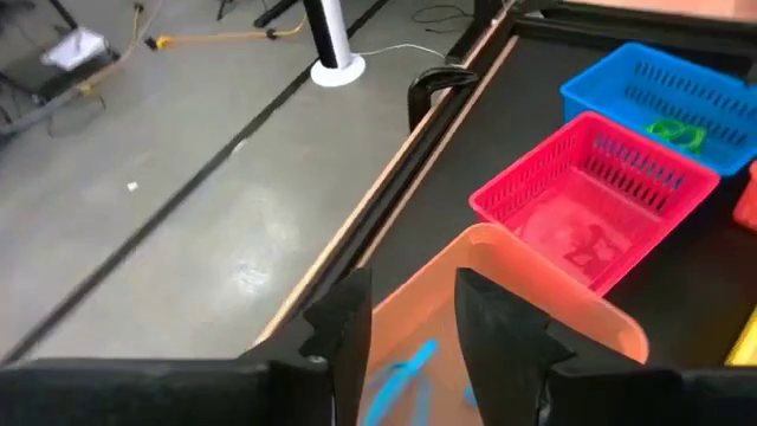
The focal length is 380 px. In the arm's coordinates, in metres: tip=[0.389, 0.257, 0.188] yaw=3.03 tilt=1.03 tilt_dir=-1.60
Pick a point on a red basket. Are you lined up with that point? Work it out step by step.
Red basket: pixel (600, 191)
Spot straight below the gripper: (438, 422)
Offset right in the image ≈ 0.166 m
Offset up in the image ≈ 0.184 m
Image right, in the arm's axes = (cos(yaw), sin(yaw)) = (cos(3.03), sin(3.03)) = (-0.994, 0.111)
Image up, in the arm's axes = (-sin(yaw), cos(yaw)) = (-0.111, -0.994)
Move = offset right × image right + offset up × image up = 0.166 × (-0.994, 0.111) + 0.184 × (-0.111, -0.994) = (-0.185, -0.164) m
Target = tip + move = (0.389, 0.257) + (-0.185, -0.164) = (0.204, 0.093) m
Distance to move = √((-0.185)² + (-0.164)²) = 0.247 m
Lined up (within 0.02 m)? 0.247 ≥ 0.02, so no
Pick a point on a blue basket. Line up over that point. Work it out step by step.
Blue basket: pixel (642, 86)
Spot straight below the gripper: (438, 422)
Offset right in the image ≈ 0.243 m
Offset up in the image ≈ 0.301 m
Image right, in the arm's axes = (cos(yaw), sin(yaw)) = (cos(3.03), sin(3.03)) = (-0.994, 0.111)
Image up, in the arm's axes = (-sin(yaw), cos(yaw)) = (-0.111, -0.994)
Move = offset right × image right + offset up × image up = 0.243 × (-0.994, 0.111) + 0.301 × (-0.111, -0.994) = (-0.275, -0.272) m
Target = tip + move = (0.389, 0.257) + (-0.275, -0.272) = (0.114, -0.015) m
Distance to move = √((-0.275)² + (-0.272)²) = 0.387 m
Lined up before moving (within 0.02 m)? 0.387 ≥ 0.02, so no
